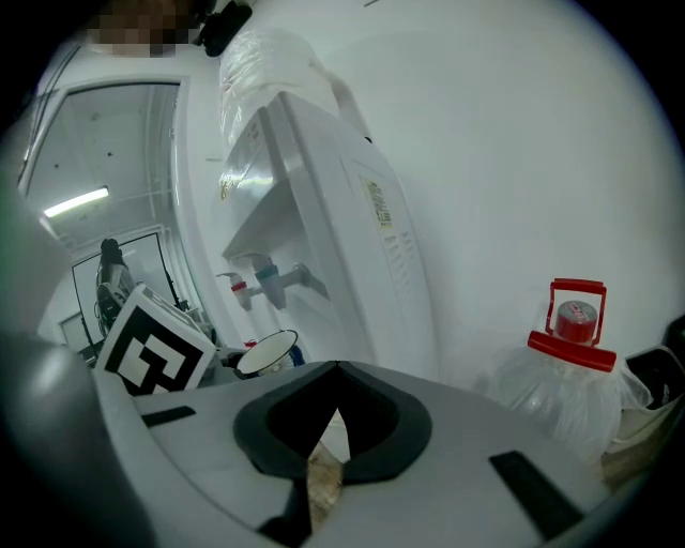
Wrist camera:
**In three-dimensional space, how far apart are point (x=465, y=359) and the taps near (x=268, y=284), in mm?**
approx. 463 mm

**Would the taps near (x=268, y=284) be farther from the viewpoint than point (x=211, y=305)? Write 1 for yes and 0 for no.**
0

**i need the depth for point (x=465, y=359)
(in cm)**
approx. 32 cm

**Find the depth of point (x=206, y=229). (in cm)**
approx. 59 cm

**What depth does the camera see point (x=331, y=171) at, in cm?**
approx. 12 cm

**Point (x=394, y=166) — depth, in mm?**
approx. 298 mm

